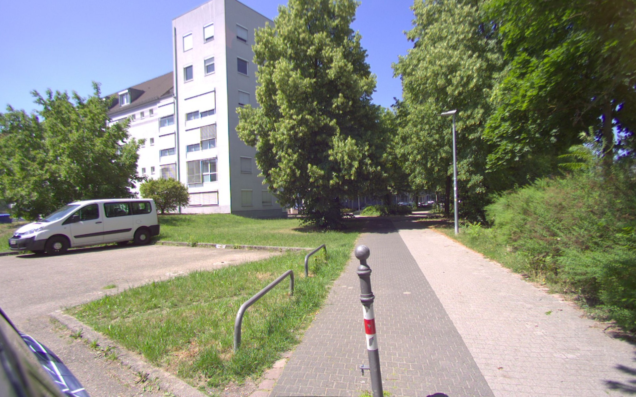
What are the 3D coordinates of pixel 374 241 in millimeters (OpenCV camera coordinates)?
(2170, 1519, 11667)

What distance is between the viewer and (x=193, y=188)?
3247 centimetres

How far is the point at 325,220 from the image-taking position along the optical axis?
1740cm

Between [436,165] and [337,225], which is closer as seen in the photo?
[436,165]

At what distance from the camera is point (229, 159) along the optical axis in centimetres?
2994

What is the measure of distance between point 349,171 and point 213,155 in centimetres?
2020

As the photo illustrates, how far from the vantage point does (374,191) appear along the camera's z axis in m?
16.0

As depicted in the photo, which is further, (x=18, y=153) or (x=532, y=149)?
(x=18, y=153)

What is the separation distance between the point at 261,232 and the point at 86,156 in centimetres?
1075

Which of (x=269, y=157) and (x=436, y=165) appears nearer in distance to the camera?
(x=436, y=165)

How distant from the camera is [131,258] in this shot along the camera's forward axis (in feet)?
32.2

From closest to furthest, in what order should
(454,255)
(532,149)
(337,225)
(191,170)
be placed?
(454,255)
(532,149)
(337,225)
(191,170)

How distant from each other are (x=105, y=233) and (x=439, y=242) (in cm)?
1224

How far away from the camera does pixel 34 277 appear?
23.9 ft

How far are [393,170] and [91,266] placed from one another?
486 inches

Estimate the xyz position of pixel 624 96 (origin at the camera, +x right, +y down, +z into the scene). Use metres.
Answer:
(8.12, -2.56, 8.62)

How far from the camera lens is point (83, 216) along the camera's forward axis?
13.5 m

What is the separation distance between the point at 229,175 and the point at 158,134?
1144cm

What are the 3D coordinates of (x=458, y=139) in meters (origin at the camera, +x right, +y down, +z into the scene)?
(6.45, -2.50, 14.67)

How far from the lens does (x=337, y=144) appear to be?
573 inches

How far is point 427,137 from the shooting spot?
47.8 feet

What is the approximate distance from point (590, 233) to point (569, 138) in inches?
336

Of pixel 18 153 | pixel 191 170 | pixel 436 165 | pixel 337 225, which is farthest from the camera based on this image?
pixel 191 170
